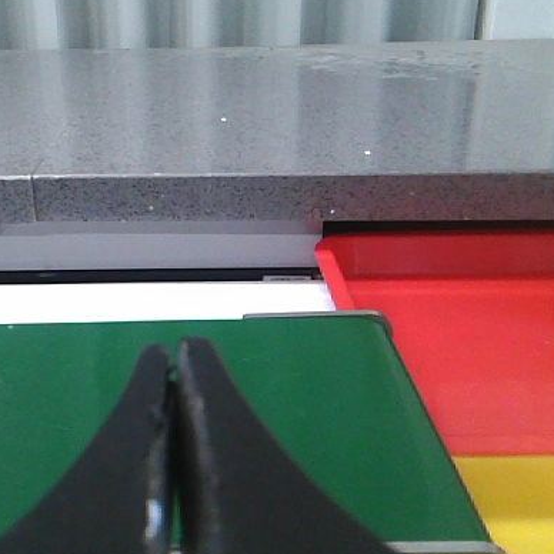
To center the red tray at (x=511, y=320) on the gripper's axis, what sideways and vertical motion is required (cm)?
right: 22.9cm and down: 17.7cm

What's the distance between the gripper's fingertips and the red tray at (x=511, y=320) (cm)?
44.3cm

